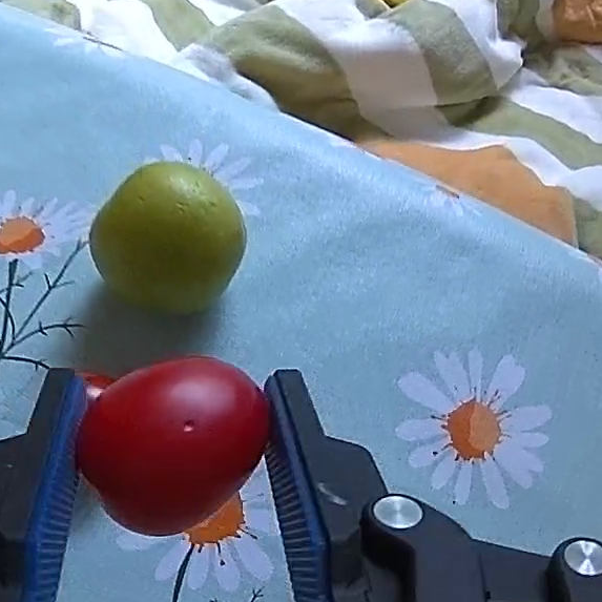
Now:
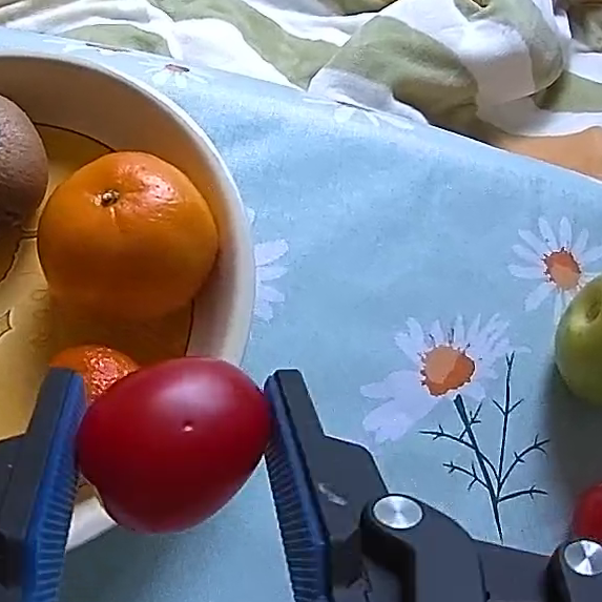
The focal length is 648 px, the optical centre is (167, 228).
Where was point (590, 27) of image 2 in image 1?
[557, 63]
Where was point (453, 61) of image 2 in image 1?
[318, 49]
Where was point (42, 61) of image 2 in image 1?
out of view
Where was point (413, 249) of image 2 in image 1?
[48, 142]
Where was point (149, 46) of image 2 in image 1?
[61, 14]
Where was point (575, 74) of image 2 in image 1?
[513, 101]
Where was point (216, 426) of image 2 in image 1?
on the gripper
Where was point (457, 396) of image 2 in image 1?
[13, 259]
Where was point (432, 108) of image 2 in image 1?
[291, 93]
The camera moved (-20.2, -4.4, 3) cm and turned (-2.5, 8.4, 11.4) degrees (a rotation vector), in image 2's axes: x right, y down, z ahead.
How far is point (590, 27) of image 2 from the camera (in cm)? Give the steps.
In image 1: (557, 63)
Lens distortion: too large to triangulate
Estimated depth ≈ 59.4 cm
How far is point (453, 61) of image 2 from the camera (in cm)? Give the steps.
In image 1: (318, 49)
Lens distortion: too large to triangulate
Estimated depth ≈ 44.4 cm
